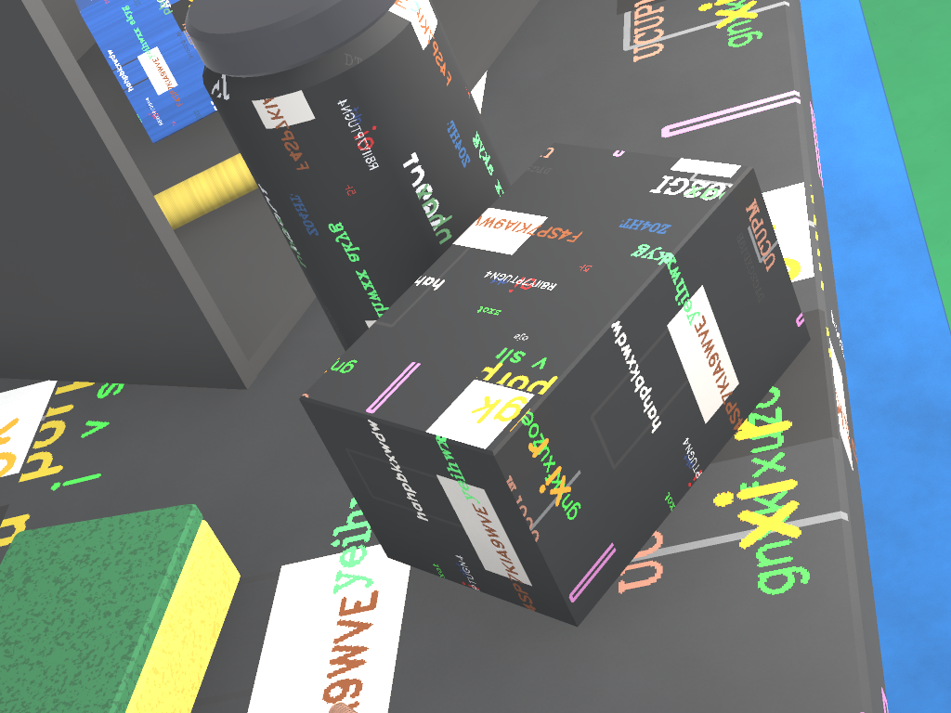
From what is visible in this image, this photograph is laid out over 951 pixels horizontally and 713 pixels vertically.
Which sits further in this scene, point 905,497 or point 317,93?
point 905,497

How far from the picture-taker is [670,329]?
496mm

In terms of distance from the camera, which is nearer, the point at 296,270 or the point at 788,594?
the point at 788,594

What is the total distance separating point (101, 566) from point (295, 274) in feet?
0.581

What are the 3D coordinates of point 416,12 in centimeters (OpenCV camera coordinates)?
(-1.7, -10.1, 52.8)

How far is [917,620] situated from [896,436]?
200mm

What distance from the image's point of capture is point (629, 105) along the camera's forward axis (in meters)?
0.699

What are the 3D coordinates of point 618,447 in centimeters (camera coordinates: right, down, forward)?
(3.9, 2.5, 48.9)

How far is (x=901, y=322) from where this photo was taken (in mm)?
1270

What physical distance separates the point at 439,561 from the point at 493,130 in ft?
0.835

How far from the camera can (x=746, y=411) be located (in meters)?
0.529

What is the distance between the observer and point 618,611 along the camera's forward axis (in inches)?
19.27

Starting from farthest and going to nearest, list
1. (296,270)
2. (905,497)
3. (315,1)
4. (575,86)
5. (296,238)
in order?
(905,497) → (575,86) → (296,270) → (296,238) → (315,1)

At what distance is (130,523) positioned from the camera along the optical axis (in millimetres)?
546

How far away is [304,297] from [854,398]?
0.735 metres

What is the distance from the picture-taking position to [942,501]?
1372 millimetres

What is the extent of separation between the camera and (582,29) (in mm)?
763
